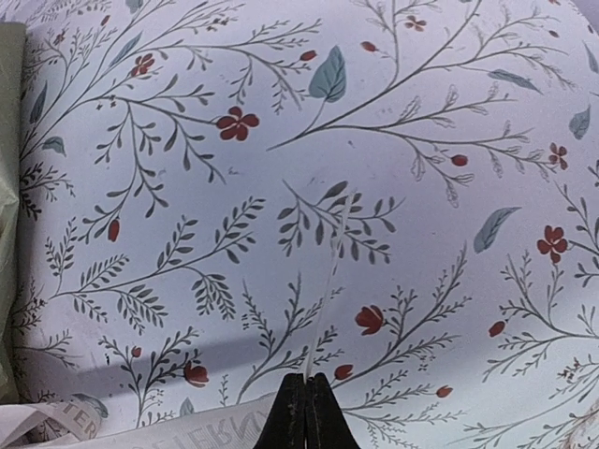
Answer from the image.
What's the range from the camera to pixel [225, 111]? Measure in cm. 14.1 centimeters
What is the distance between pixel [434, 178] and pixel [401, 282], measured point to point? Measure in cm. 4.7 centimeters
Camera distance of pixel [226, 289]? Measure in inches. 5.2 inches
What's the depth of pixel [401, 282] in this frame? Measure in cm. 12.5 centimeters
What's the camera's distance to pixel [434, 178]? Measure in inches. 5.1 inches
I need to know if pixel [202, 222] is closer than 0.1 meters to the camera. no
